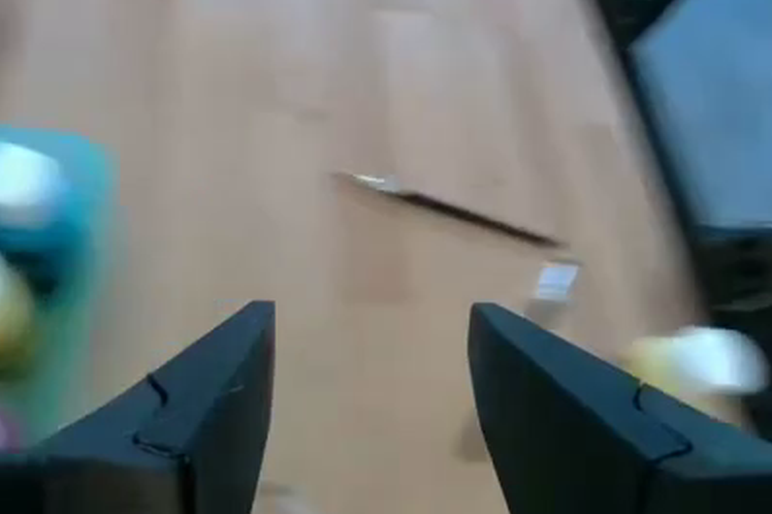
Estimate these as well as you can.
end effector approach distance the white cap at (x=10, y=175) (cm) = 12.3
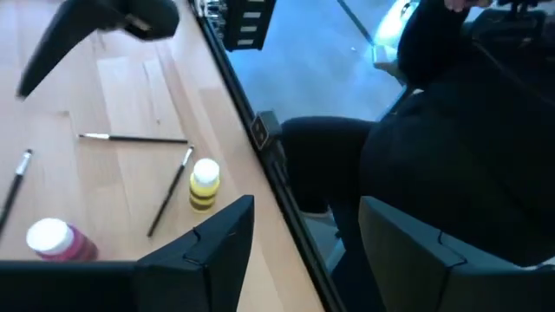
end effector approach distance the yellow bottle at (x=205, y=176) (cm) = 17.8
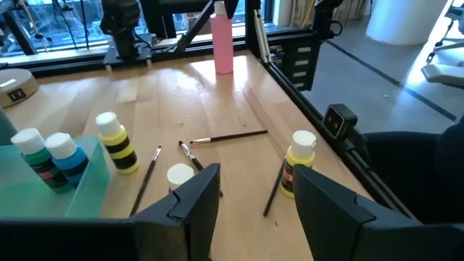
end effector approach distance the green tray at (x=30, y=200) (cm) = 18.0
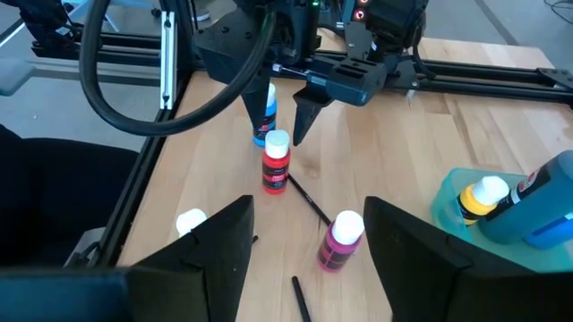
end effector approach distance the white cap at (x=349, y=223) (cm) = 13.5
